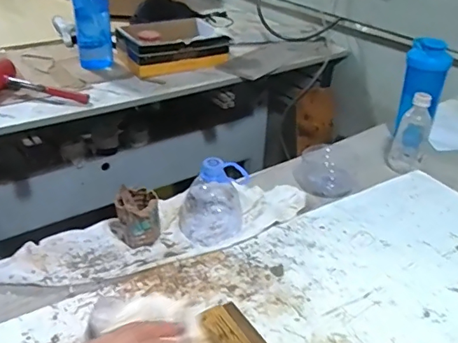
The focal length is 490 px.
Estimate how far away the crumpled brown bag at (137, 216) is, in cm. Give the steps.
Edges: (137, 188), (137, 248)
Physical size ~ 9.3 cm
Size in the image = 248 - 188 = 60 px
Distance = focal length * physical size / size in the image = 490 * 9.3 / 60 = 76.0 cm
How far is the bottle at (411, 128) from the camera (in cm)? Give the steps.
Edges: (429, 94), (396, 172)
Physical size ~ 16.4 cm
Size in the image = sqrt((429 - 396)**2 + (172 - 94)**2) = 85 px
Distance = focal length * physical size / size in the image = 490 * 16.4 / 85 = 94.5 cm
